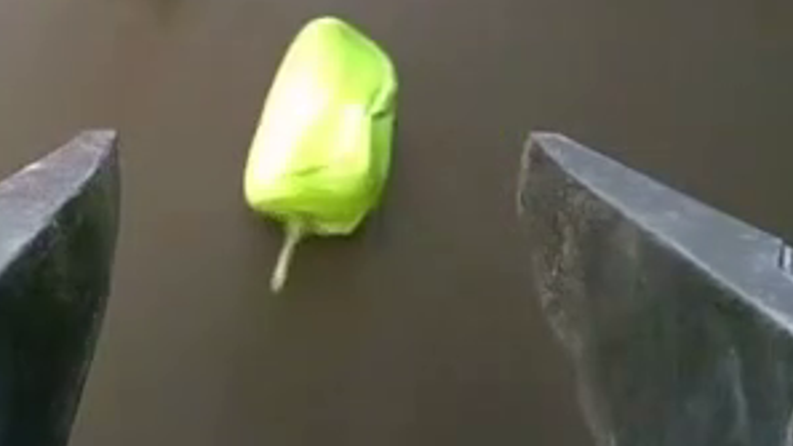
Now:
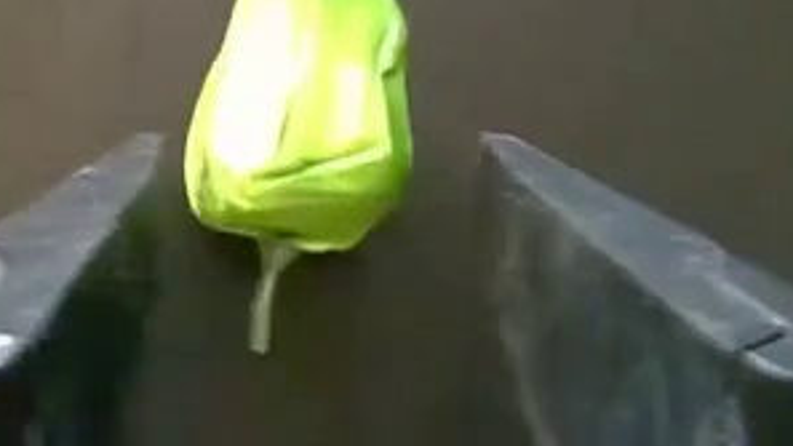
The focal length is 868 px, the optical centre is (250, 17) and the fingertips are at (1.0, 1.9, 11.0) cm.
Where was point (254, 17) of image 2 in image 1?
[292, 74]
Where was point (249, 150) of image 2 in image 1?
[273, 163]
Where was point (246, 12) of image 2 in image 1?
[287, 70]
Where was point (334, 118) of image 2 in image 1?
[336, 142]
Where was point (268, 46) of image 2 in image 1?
[297, 93]
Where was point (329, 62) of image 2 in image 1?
[337, 106]
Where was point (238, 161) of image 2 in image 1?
[265, 169]
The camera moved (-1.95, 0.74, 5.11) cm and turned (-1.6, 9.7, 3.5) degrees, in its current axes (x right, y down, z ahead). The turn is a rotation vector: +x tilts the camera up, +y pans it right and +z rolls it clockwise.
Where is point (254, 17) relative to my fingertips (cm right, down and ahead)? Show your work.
Same point in image 1: (292, 74)
Lens distortion: small
With the camera's turn undone = (292, 74) rotated by (1.6, -9.7, -3.5) degrees = (147, 52)
Shift in x = 147 − 254 = -107 px
Pixels from centre = 147 − 250 = -103 px
Depth = (focal length × move right − pixels from centre × move ahead) / shift = (868 × (-1.95) − (-103) × 5.11) / (-107) = (-1692.6 − (-526.33)) / (-107) = -1166.27 / (-107) = 10.9 cm
Right of the camera = (x − centre x) × depth / focal length = (254 − 250) × 10.9 / 868 = 0.1 cm
Down from the camera = (y − centre y) × depth / focal length = (17 − 17) × 10.9 / 868 = 0.0 cm
Offset = (right, down, depth) − fingertips = (0.1, 0.0, 10.9) − (1.0, 1.9, 11.0) = (-0.9, -1.9, -0.1) cm
Between the fingers? no
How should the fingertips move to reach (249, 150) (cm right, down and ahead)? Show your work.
Same point in image 1: (273, 163)
Lens distortion: small
With the camera's turn undone = (273, 163) rotated by (1.6, -9.7, -3.5) degrees = (134, 142)
Shift in x = 134 − 249 = -115 px
Pixels from centre = 134 − 250 = -116 px
Depth = (focal length × move right − pixels from centre × move ahead) / shift = (868 × (-1.95) − (-116) × 5.11) / (-115) = (-1692.6 − (-592.76)) / (-115) = -1099.84 / (-115) = 9.6 cm
Right of the camera = (x − centre x) × depth / focal length = (249 − 250) × 9.6 / 868 = 0.0 cm
Down from the camera = (y − centre y) × depth / focal length = (150 − 17) × 9.6 / 868 = 1.5 cm
Offset = (right, down, depth) − fingertips = (0.0, 1.5, 9.6) − (1.0, 1.9, 11.0) = (-1.0, -0.4, -1.4) cm
Between the fingers? yes
